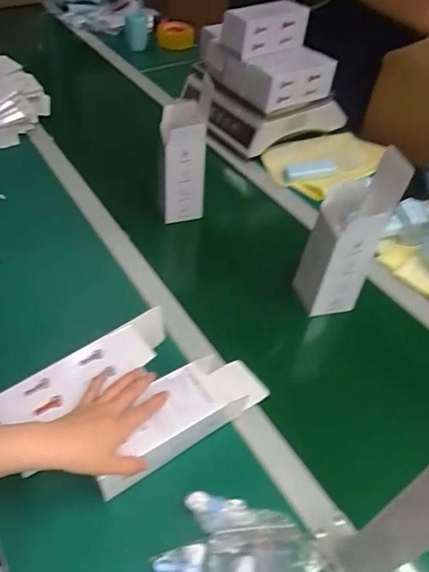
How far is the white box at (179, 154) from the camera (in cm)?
82.8
